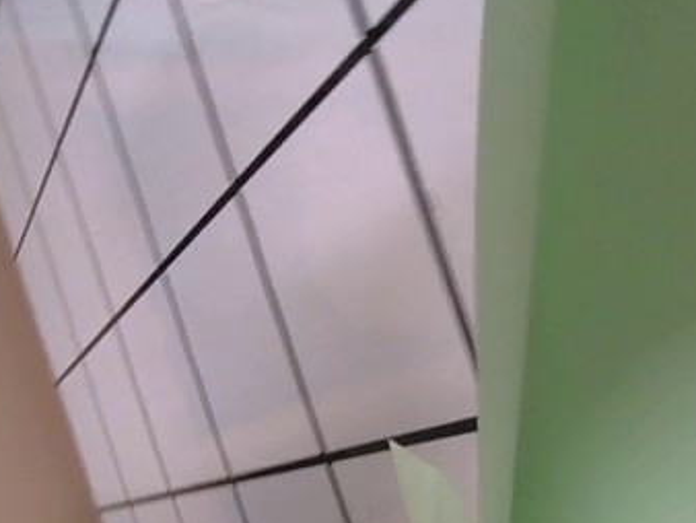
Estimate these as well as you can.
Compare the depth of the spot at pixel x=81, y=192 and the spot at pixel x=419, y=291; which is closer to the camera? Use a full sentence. Of the spot at pixel x=81, y=192 and the spot at pixel x=419, y=291, the lower depth value goes to the spot at pixel x=419, y=291.
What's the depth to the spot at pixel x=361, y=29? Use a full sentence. The spot at pixel x=361, y=29 is at a depth of 21.6 cm.
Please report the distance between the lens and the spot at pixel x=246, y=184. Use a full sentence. The spot at pixel x=246, y=184 lies at roughly 29.3 cm from the camera.
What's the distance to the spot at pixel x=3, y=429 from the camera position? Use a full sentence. Measured from the camera, the spot at pixel x=3, y=429 is 65.8 cm away.
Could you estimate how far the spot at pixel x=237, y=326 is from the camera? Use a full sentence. The z-distance from the camera to the spot at pixel x=237, y=326 is 32.4 cm.
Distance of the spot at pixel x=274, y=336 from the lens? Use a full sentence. From where the picture was taken, the spot at pixel x=274, y=336 is about 29.6 cm away.
